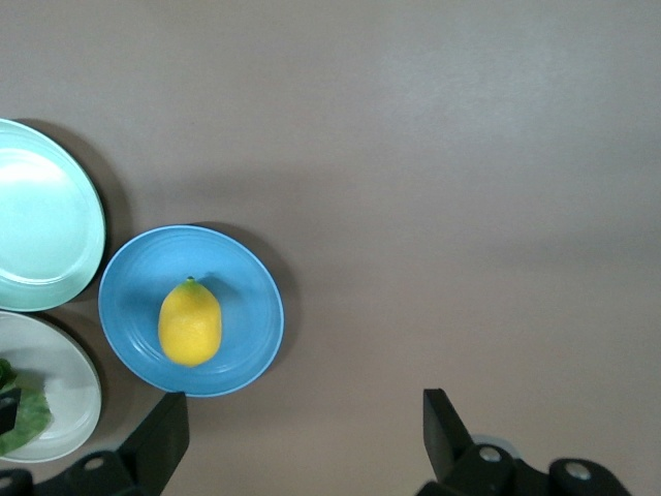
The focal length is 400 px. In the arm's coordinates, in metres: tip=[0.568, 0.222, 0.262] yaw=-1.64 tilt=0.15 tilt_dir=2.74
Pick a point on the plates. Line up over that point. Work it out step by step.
Plates: at (243, 357)
Where the gripper would land: (332, 242)
Offset right in the picture ≈ -0.098 m
Offset up in the picture ≈ -0.125 m
Picture right, in the arm's axes = (cos(yaw), sin(yaw)) = (cos(-1.64), sin(-1.64)) = (-0.069, -0.998)
Picture up, in the arm's axes = (-sin(yaw), cos(yaw)) = (0.998, -0.069)
Move = offset right × picture right + offset up × picture up = -0.098 × (-0.069, -0.998) + (-0.125) × (0.998, -0.069) = (-0.118, 0.106) m
New position = tip + move = (0.568, 0.222) + (-0.118, 0.106) = (0.450, 0.328) m
Distance to move = √((-0.118)² + 0.106²) = 0.159 m
Lined up before moving (within 0.02 m)? 0.159 ≥ 0.02, so no
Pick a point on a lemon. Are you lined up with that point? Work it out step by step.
Lemon: at (191, 323)
Where the gripper would land: (332, 242)
Offset right in the picture ≈ -0.131 m
Offset up in the picture ≈ -0.064 m
Picture right, in the arm's axes = (cos(yaw), sin(yaw)) = (cos(-1.64), sin(-1.64)) = (-0.069, -0.998)
Picture up, in the arm's axes = (-sin(yaw), cos(yaw)) = (0.998, -0.069)
Move = offset right × picture right + offset up × picture up = -0.131 × (-0.069, -0.998) + (-0.064) × (0.998, -0.069) = (-0.055, 0.135) m
New position = tip + move = (0.568, 0.222) + (-0.055, 0.135) = (0.513, 0.357) m
Distance to move = √((-0.055)² + 0.135²) = 0.146 m
Lined up (within 0.02 m)? 0.146 ≥ 0.02, so no
